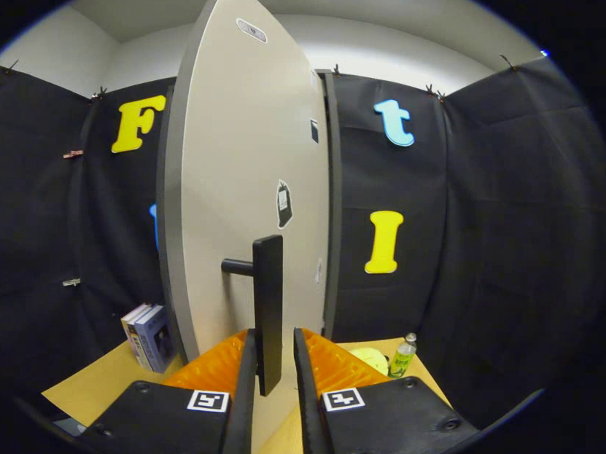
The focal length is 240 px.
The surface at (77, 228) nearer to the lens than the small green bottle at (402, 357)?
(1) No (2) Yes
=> 1
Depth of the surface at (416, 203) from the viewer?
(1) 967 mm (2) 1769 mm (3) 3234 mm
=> 1
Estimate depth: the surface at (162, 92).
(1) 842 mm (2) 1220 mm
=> 1
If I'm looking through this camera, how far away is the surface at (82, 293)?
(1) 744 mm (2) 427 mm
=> 1
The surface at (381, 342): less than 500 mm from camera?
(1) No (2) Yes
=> 1
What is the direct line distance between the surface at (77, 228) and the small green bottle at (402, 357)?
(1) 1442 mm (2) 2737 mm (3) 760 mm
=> 1
